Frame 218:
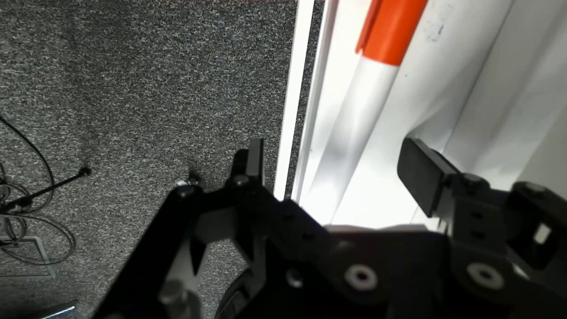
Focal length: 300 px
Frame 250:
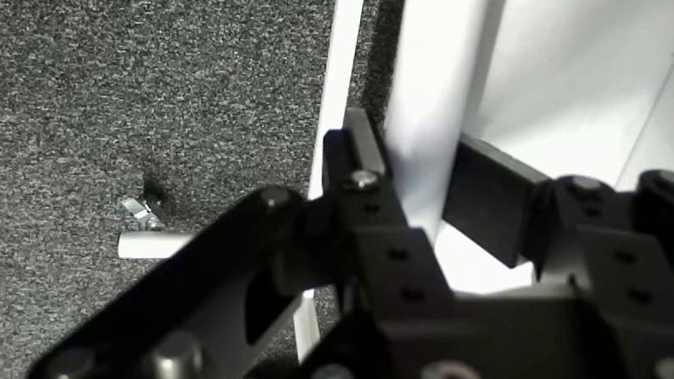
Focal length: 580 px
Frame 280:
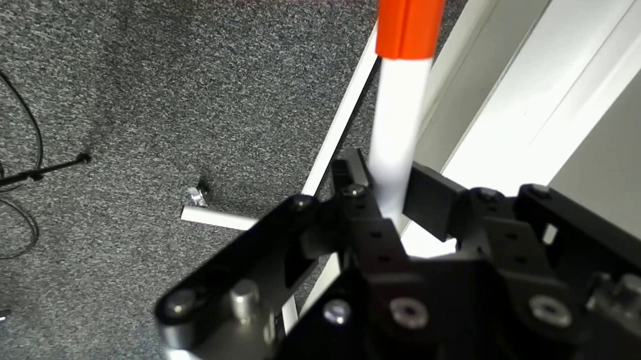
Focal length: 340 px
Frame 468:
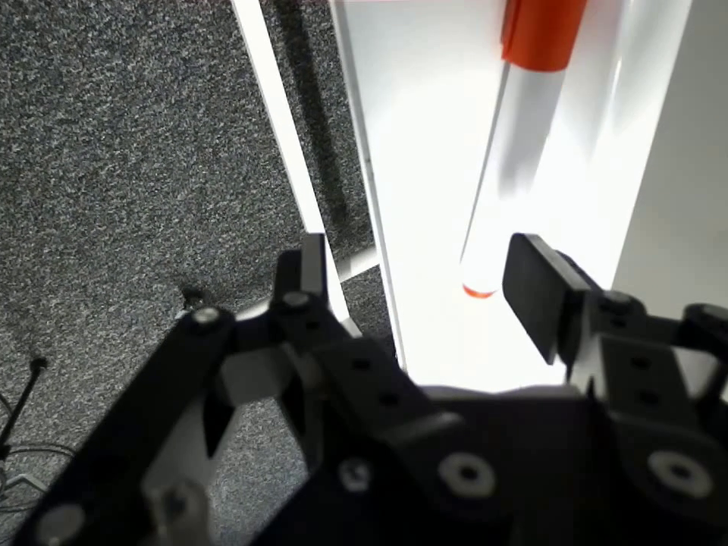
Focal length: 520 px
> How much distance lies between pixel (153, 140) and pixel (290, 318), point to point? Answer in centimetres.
around 74.7 cm
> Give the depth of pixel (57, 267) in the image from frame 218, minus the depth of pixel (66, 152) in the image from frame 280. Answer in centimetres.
19.3 cm
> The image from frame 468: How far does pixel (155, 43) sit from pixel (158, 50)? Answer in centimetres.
around 0.9 cm
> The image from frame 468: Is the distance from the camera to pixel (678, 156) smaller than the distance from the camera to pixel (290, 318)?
no
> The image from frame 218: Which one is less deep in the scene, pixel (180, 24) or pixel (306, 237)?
pixel (306, 237)
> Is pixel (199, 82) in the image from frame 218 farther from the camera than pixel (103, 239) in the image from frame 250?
no
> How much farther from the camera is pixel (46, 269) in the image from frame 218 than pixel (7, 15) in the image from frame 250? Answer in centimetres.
34.3 cm
